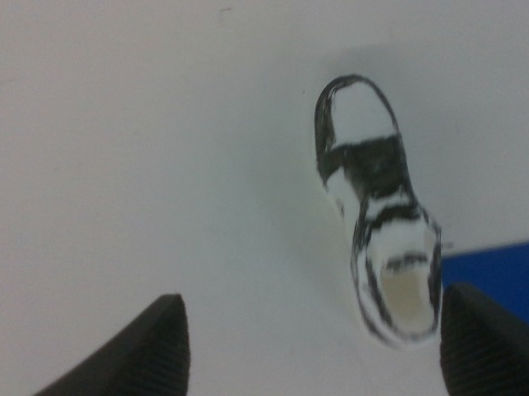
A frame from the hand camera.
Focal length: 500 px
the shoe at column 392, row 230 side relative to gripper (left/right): Right
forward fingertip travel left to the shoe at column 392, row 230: 4.9in
